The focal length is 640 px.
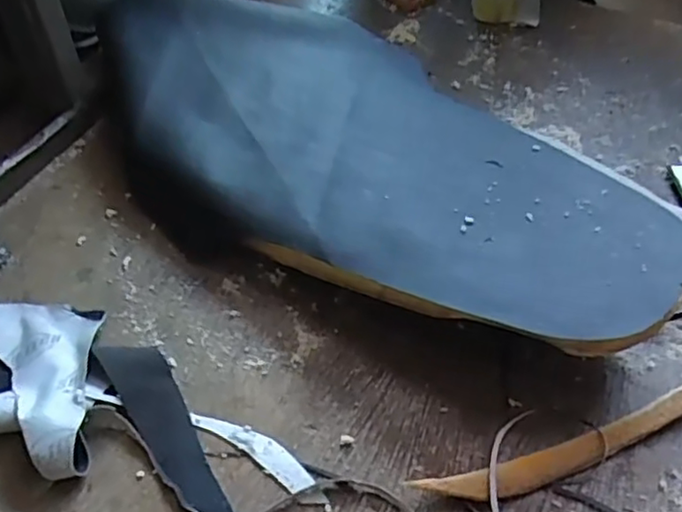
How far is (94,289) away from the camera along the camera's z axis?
637 mm

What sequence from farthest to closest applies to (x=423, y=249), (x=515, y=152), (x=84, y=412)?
(x=515, y=152) > (x=423, y=249) > (x=84, y=412)

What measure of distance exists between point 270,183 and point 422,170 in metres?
0.154

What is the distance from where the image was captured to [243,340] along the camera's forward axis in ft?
1.976

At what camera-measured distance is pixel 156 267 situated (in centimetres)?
65.6

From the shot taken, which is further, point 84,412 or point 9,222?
point 9,222

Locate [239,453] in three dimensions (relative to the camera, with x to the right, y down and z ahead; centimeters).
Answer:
(-8.5, 16.5, 53.0)

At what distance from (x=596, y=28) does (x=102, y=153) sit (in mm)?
752

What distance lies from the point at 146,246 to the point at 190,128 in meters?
0.137

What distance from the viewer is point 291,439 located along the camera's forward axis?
1.777 ft

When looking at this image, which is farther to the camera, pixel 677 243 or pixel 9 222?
pixel 9 222

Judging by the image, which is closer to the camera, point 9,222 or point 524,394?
point 524,394

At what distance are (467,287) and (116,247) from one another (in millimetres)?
367

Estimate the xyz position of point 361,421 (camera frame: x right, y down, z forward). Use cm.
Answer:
(1.8, 14.4, 55.4)

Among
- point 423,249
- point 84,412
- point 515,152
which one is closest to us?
point 84,412

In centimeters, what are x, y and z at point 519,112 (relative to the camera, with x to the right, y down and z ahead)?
(23.4, -18.8, 85.2)

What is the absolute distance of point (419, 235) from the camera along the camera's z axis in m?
0.589

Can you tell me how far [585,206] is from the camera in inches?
23.56

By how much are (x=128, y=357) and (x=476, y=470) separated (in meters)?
0.315

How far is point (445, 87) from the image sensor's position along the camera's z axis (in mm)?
877

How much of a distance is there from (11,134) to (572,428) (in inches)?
26.77

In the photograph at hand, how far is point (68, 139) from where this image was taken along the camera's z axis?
749mm

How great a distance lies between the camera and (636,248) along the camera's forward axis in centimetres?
55.6
